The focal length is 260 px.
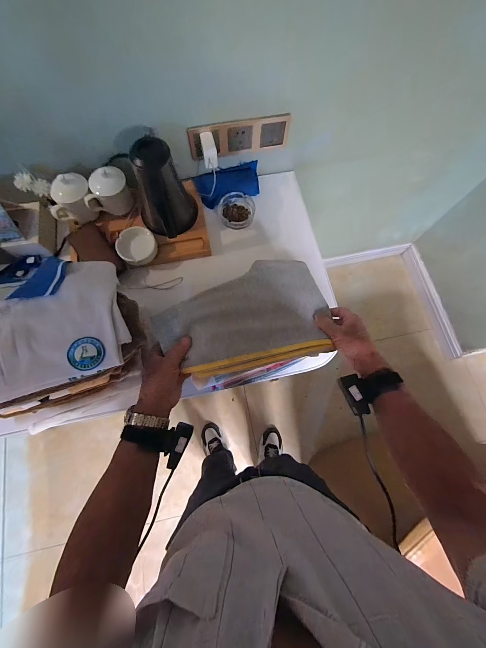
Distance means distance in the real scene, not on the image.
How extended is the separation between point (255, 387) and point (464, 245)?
1.251m

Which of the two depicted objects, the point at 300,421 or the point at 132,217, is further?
the point at 300,421

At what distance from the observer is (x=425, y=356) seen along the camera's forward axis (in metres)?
1.434

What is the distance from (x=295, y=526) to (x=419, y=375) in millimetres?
1465

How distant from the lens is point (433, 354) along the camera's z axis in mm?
1415

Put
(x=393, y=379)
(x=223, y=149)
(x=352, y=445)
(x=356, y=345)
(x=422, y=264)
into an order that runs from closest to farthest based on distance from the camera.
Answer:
(x=393, y=379)
(x=356, y=345)
(x=223, y=149)
(x=352, y=445)
(x=422, y=264)

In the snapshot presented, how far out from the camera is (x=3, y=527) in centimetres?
115.5

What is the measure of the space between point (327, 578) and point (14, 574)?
1581mm

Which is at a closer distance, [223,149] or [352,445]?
[223,149]

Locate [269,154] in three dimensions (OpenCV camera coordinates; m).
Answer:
(0.084, -0.526, 0.823)

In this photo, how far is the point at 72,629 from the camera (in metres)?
0.299

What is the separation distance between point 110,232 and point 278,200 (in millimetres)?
480

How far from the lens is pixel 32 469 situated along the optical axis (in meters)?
1.204

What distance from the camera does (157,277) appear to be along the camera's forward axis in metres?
0.685

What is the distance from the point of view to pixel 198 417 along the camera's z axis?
1319 mm

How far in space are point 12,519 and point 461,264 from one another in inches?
96.04

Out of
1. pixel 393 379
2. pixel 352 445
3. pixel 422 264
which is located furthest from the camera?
pixel 422 264

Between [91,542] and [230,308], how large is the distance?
399mm

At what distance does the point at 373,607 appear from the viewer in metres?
0.198

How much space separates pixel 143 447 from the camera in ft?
1.353

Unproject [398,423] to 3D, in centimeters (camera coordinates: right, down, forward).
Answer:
(24.3, 15.6, 41.5)

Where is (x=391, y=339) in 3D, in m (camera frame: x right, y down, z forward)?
(0.846, 0.089, 1.512)

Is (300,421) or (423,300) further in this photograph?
(423,300)
